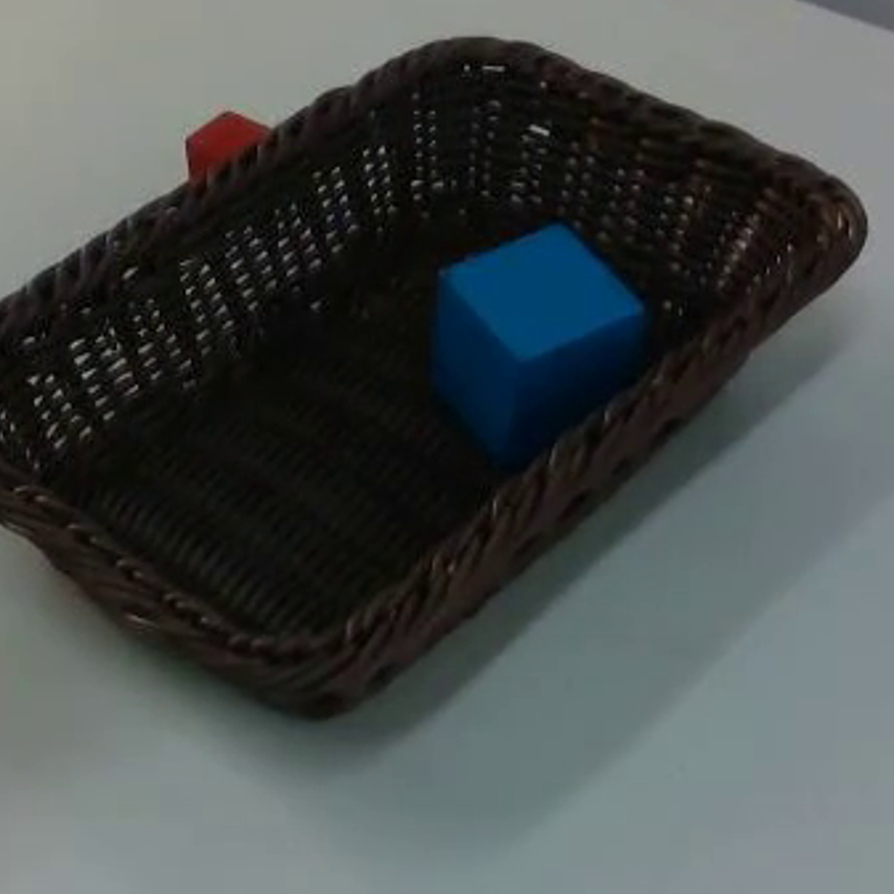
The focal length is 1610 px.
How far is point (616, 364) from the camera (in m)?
0.534
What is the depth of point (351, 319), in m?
0.612
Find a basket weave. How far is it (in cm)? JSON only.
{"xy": [200, 415], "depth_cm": 57.9}
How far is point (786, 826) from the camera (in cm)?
46.1
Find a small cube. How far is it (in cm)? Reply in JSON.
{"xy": [537, 322], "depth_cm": 51.6}
